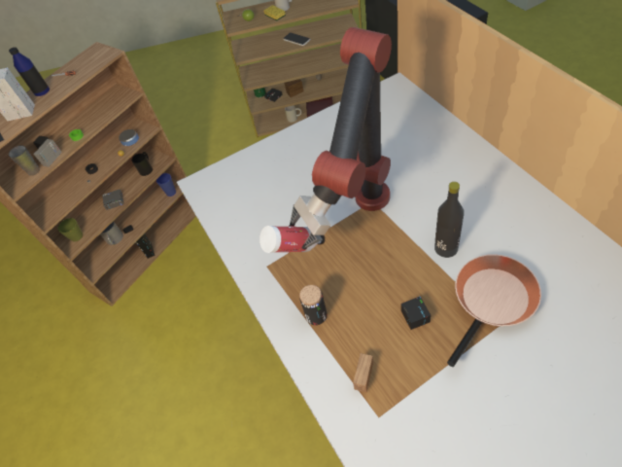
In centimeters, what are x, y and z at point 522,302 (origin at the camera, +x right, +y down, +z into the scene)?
(62.1, 20.1, 144.1)

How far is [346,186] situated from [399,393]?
0.586 meters

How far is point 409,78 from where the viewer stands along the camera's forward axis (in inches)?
83.31

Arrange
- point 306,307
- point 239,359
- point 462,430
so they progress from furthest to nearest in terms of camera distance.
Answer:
point 239,359 > point 306,307 > point 462,430

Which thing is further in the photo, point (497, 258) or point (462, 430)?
point (497, 258)

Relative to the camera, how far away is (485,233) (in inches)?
63.20

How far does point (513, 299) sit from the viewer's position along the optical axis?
1.451 m

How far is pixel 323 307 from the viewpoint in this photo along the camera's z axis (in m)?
1.442

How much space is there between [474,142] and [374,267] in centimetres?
66.3

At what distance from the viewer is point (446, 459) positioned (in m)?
1.228

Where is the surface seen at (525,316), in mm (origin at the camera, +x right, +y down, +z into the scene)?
(607, 235, 1390)

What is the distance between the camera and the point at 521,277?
4.848 ft

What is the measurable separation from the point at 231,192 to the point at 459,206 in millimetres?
860

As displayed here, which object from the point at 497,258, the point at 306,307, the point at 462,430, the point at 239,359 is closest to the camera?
the point at 462,430

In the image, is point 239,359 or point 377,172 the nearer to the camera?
point 377,172

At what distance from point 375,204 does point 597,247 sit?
706mm

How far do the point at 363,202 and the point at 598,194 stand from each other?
2.382 ft

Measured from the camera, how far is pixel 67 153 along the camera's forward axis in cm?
208.7

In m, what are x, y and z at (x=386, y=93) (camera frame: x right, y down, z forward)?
(0.319, -0.587, 2.091)

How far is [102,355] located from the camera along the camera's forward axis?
2.455m

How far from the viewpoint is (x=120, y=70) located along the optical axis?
7.323 ft

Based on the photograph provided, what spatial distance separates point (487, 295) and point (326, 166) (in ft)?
2.143
